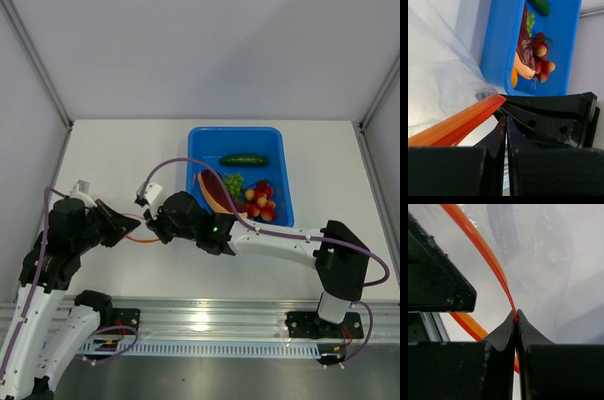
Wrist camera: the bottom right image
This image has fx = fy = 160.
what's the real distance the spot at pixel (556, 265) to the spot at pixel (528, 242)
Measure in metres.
Just about 0.080 metres.
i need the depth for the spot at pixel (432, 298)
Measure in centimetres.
8.2 centimetres or so.
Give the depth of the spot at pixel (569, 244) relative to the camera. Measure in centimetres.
Approximately 32.7 centimetres.
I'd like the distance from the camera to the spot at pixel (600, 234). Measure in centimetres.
Close to 32.3 centimetres.
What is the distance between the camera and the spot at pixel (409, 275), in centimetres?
About 7.4 centimetres from the camera.
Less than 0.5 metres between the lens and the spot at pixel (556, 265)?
Yes.
